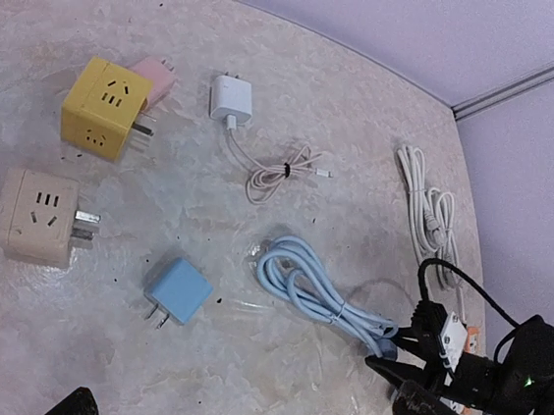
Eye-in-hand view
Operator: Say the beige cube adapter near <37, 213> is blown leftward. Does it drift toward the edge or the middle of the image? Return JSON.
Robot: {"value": "the edge"}
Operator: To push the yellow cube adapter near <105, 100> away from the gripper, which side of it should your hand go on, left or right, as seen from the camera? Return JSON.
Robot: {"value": "right"}
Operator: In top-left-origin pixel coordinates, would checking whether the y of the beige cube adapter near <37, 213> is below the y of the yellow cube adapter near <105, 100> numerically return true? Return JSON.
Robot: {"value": "no"}
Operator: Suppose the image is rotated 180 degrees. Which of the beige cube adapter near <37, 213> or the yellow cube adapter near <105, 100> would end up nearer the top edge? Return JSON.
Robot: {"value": "the beige cube adapter"}
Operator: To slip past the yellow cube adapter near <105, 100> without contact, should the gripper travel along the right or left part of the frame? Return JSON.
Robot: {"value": "right"}
